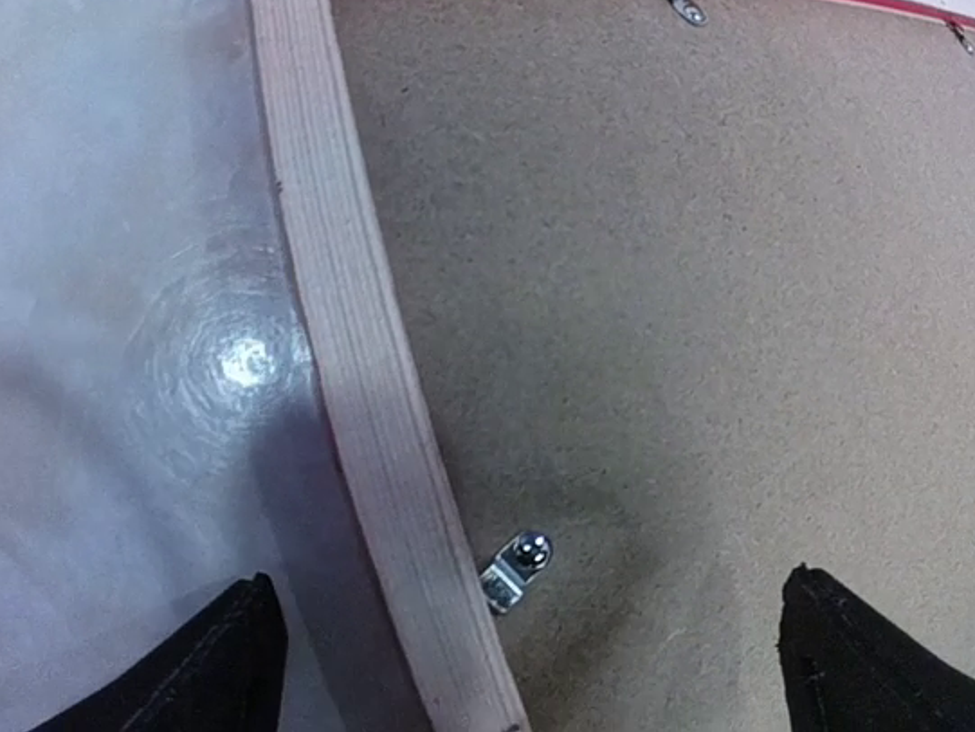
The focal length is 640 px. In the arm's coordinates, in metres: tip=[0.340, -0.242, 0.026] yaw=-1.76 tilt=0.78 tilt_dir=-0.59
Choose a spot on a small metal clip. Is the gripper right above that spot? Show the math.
Small metal clip: at (525, 554)
Where the gripper would land: (514, 609)
Error right in the image ≈ 0.002 m
Error up in the image ≈ 0.010 m
Image right, in the arm's axes = (cos(yaw), sin(yaw)) = (cos(-1.76), sin(-1.76)) = (-0.188, -0.982)
Image up, in the arm's axes = (-sin(yaw), cos(yaw)) = (0.982, -0.188)
Move = error right × image right + error up × image up = 0.002 × (-0.188, -0.982) + 0.010 × (0.982, -0.188) = (0.009, -0.004) m
Target = tip + move = (0.340, -0.242) + (0.009, -0.004) = (0.349, -0.246) m
Distance to move = √(0.009² + (-0.004)²) = 0.010 m
Lined up (within 0.02 m)? 0.010 < 0.02, so yes
